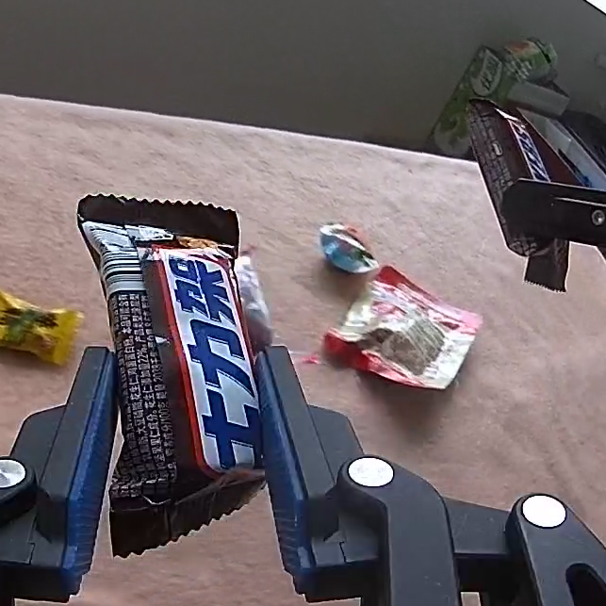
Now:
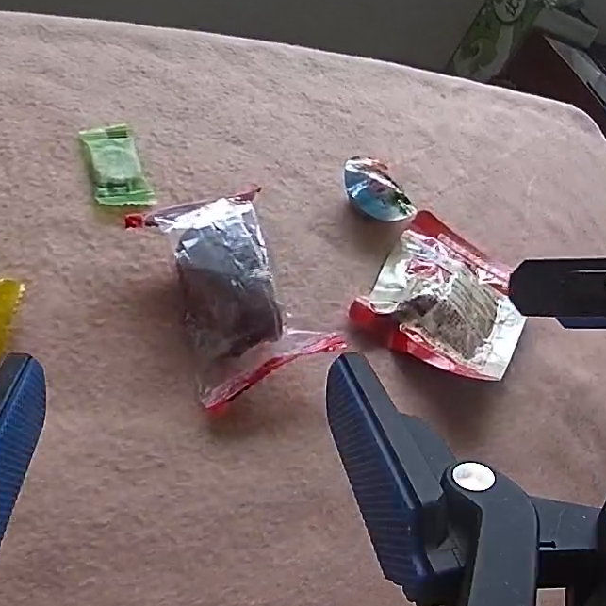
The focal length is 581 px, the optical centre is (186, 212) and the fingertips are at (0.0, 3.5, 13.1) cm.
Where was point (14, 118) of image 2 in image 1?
[62, 189]
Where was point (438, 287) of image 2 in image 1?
[395, 322]
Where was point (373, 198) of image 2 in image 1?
[343, 255]
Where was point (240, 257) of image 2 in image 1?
[241, 295]
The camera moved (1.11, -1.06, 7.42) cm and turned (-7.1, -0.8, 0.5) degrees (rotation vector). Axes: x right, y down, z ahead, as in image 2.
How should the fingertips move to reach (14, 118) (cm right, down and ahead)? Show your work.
In image 1: (62, 189)
Lens distortion: too large to triangulate
Estimated depth ~ 25.2 cm
Right of the camera ~ -7.7 cm
Down from the camera ~ -4.3 cm
Offset = (right, down, depth) - fingertips = (-7.7, -4.3, 25.2) - (0.0, 3.5, 13.1) = (-7.7, -7.8, 12.1) cm
Between the fingers? no
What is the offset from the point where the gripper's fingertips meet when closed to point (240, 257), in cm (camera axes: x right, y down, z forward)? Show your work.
In image 1: (241, 295)
Lens distortion: small
With the camera's turn undone = (241, 295) rotated by (7.1, 0.8, -0.5) degrees = (249, 222)
Disparity in y = 222 - 257 = -35 px
Pixels from centre = 222 - 212 = 10 px
Depth = (focal length * move down - pixels from centre * move ahead) / disparity = (581 * (-1.06) - 10 * 7.42) / (-35) = (-615.86 - 74.2) / (-35) = -690.06 / (-35) = 19.7 cm
Right of the camera = (x - centre x) * depth / focal length = (240 - 186) * 19.7 / 581 = 1.8 cm
Down from the camera = (y - centre y) * depth / focal length = (257 - 212) * 19.7 / 581 = 1.5 cm
Offset = (right, down, depth) - fingertips = (1.8, 1.5, 19.7) - (0.0, 3.5, 13.1) = (1.8, -2.0, 6.6) cm
Between the fingers? no
